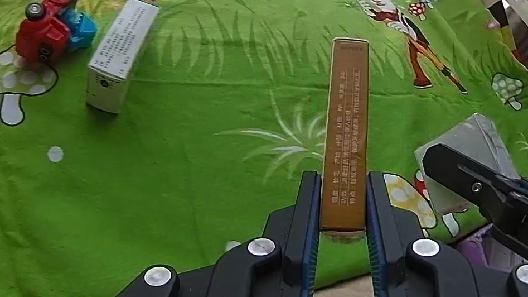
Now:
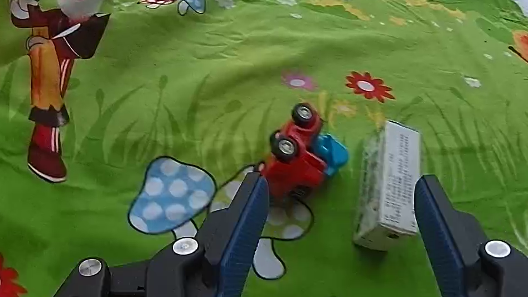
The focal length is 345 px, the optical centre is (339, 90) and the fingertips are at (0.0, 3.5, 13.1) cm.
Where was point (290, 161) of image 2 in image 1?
[35, 21]
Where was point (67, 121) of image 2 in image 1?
out of view
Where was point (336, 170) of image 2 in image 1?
[84, 41]
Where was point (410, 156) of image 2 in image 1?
[140, 22]
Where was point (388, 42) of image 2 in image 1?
out of view
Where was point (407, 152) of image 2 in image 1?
[139, 19]
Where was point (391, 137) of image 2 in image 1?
[128, 7]
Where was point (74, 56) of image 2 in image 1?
out of view
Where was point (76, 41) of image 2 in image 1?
out of view
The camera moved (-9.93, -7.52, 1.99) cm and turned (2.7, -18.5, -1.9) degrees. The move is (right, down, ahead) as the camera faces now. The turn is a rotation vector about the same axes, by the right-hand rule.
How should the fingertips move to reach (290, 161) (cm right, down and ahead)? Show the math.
Match in image 1: (35, 21)
Lens distortion: too large to triangulate
Estimated depth: about 17.3 cm
Right of the camera = (x - centre x) * depth / focal length = (290 - 339) * 17.3 / 345 = -2.5 cm
Down from the camera = (y - centre y) * depth / focal length = (161 - 90) * 17.3 / 345 = 3.6 cm
From the fingertips = (right, down, depth) - fingertips = (-2.5, 3.6, 17.3) - (0.0, 3.5, 13.1) = (-2.5, 0.1, 4.2) cm
Is that point where the fingertips would close? no
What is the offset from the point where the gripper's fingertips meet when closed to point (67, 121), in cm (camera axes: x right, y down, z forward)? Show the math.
Match in image 1: out of view, so can't triangulate
Estimated depth: about 16.4 cm
Right of the camera: about -16.9 cm
Down from the camera: about 1.9 cm
From the fingertips = (right, down, depth) - fingertips = (-16.9, 1.9, 16.4) - (0.0, 3.5, 13.1) = (-16.9, -1.6, 3.3) cm
Is that point where the fingertips would close? no
